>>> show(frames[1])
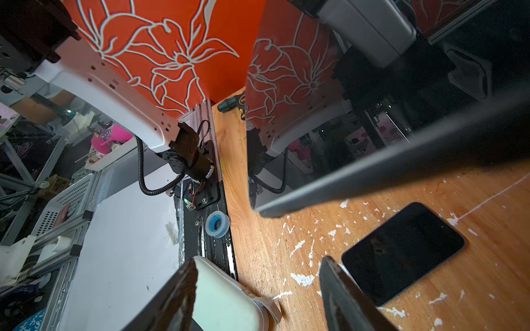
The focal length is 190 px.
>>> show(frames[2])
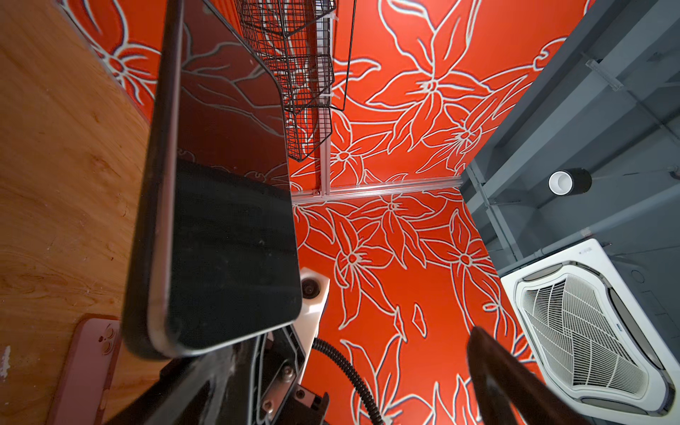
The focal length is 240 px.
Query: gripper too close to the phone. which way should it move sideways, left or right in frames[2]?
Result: Right.
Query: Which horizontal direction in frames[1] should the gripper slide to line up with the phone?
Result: Right.
